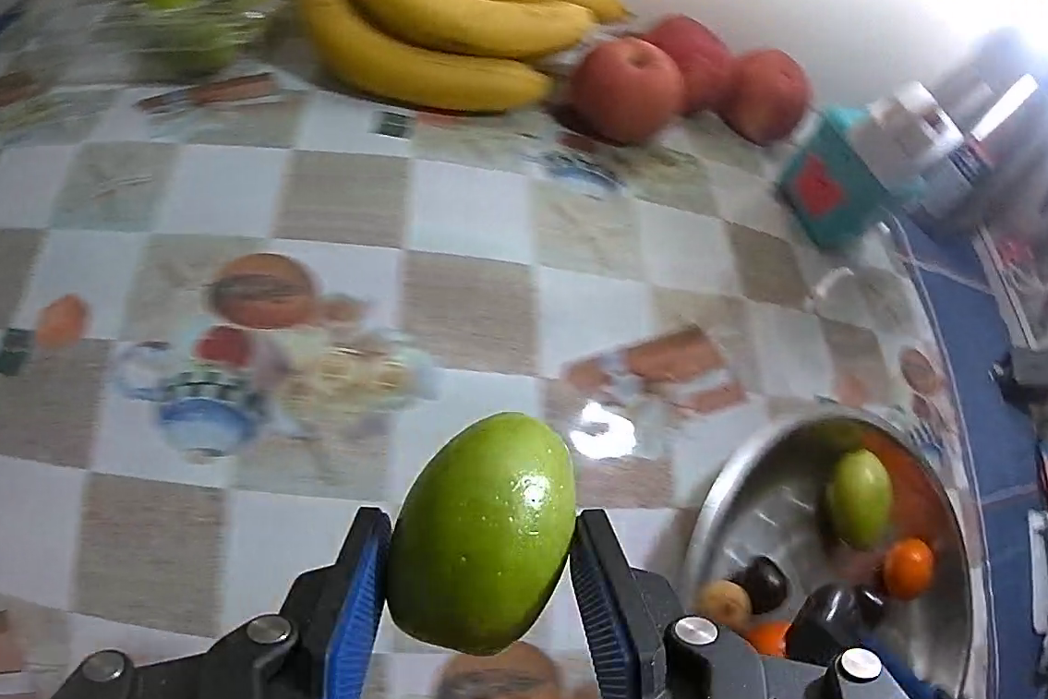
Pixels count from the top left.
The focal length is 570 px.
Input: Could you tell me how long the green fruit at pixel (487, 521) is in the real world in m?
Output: 0.049 meters
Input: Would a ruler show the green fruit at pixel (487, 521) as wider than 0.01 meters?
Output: yes
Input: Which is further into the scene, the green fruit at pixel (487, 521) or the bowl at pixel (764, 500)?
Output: the bowl
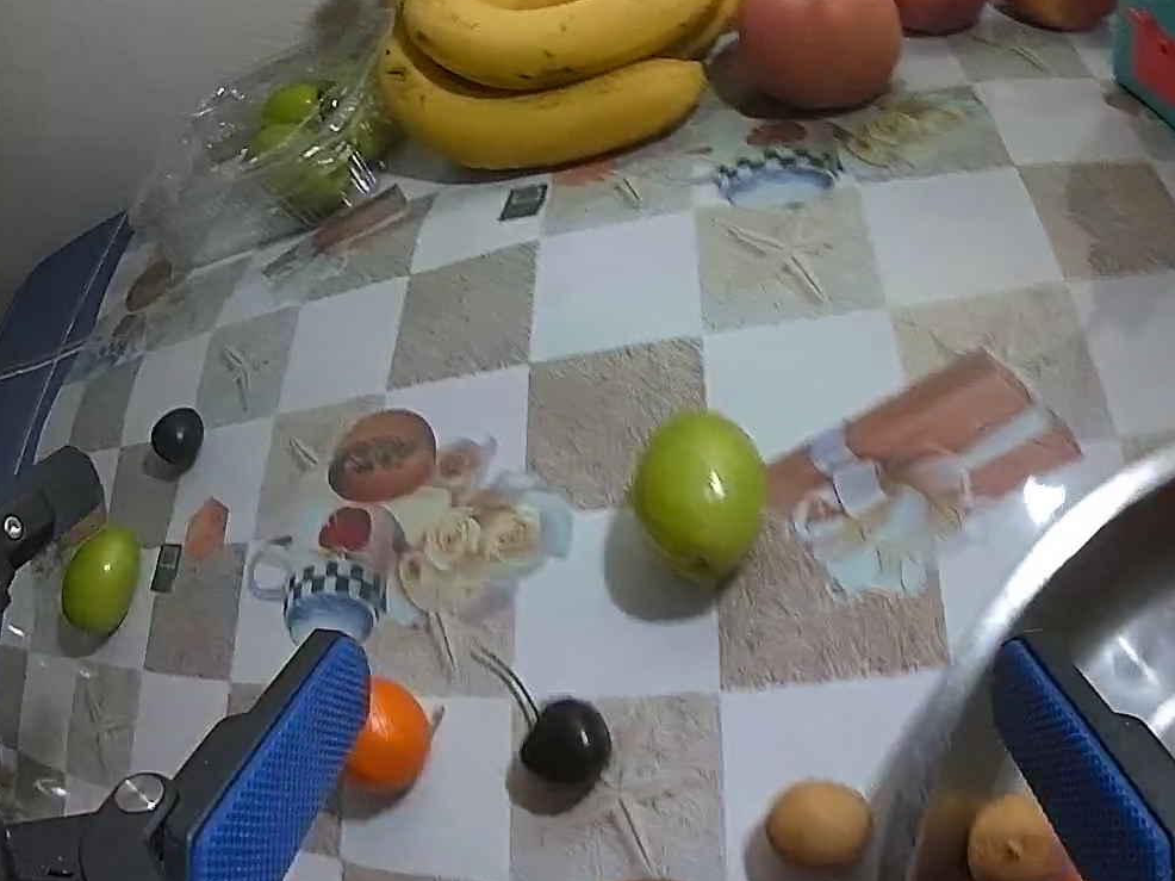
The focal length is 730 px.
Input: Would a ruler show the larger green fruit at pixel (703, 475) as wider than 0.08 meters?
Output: no
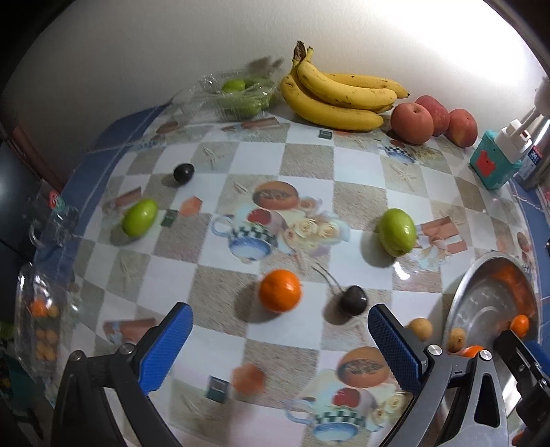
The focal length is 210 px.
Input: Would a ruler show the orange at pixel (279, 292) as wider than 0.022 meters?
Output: yes
